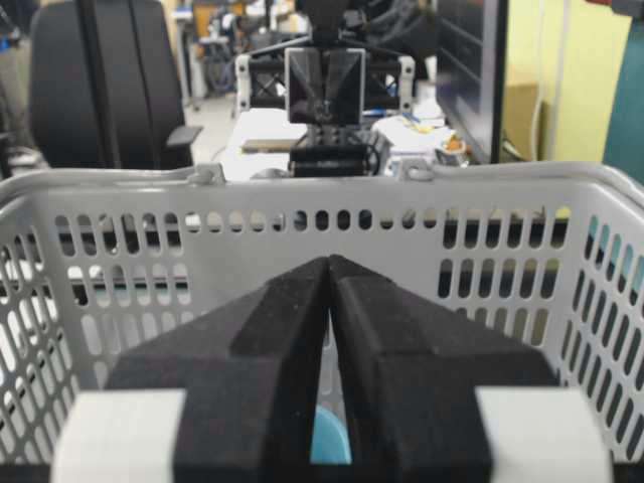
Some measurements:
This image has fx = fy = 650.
the point at (408, 283) distance from lens (millimetres)	393
camera depth of the point at (168, 121) (millimetres)	1678
point-to-point distance the point at (91, 133)–the point at (168, 121) (millimetres)	197
the point at (310, 240) range from camera (millimetres)	379
distance the point at (408, 283) to the point at (310, 240) (millimetres)	65
the point at (91, 133) depth (from camera) (millimetres)	1581
estimated depth of the point at (228, 314) (millimetres)	106
the point at (128, 144) depth (from camera) (millimetres)	1640
